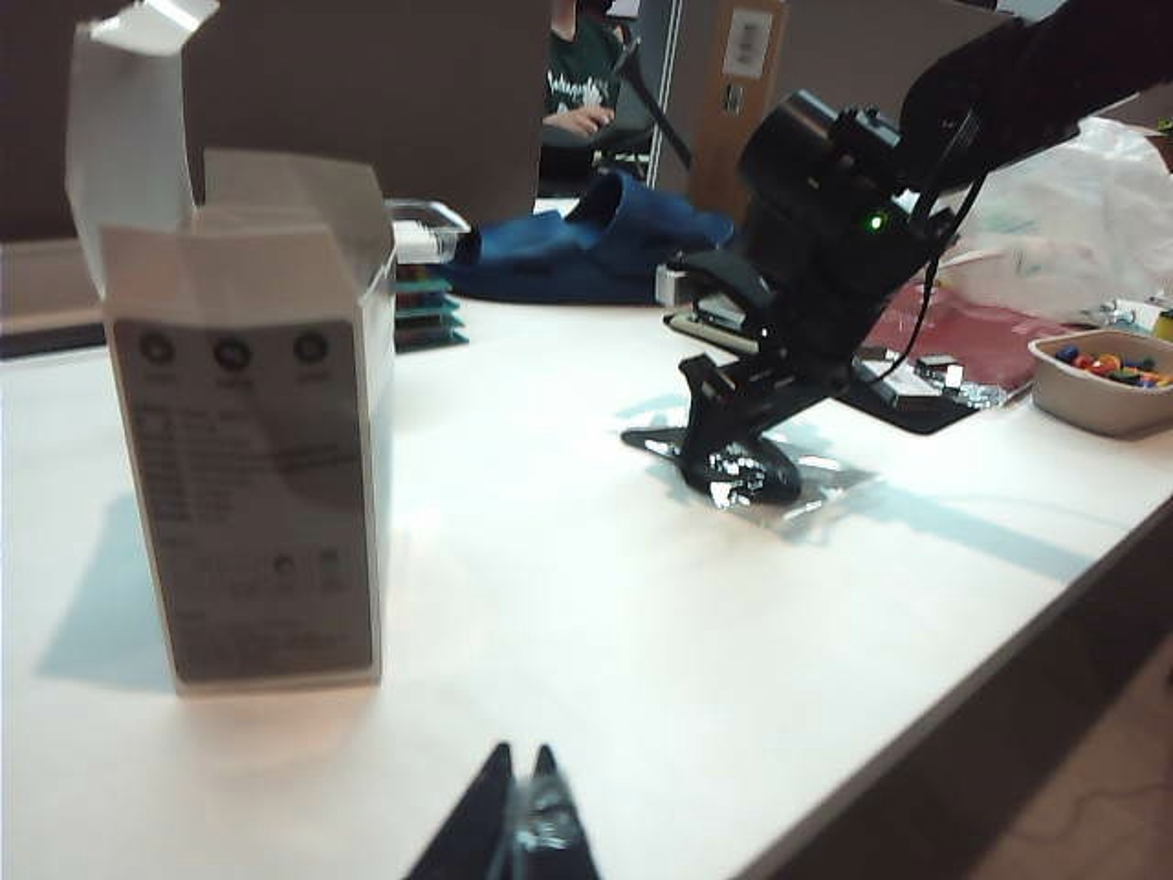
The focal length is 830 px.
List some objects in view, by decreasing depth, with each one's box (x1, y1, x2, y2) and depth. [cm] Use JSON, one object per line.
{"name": "white plastic bag", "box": [940, 117, 1173, 321], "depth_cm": 94.5}
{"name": "brown cardboard box", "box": [687, 0, 788, 222], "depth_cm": 87.4}
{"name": "red plastic bag", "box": [865, 282, 1069, 392], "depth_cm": 84.4}
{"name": "dark blue cloth", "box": [438, 172, 735, 304], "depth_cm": 81.7}
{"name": "clear plastic container", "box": [385, 198, 471, 264], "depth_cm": 72.8}
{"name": "beige plastic tray", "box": [1028, 330, 1173, 436], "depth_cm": 68.5}
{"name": "clear plastic bag", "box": [616, 398, 876, 537], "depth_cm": 56.1}
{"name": "white cardboard box", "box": [66, 0, 394, 691], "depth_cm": 26.4}

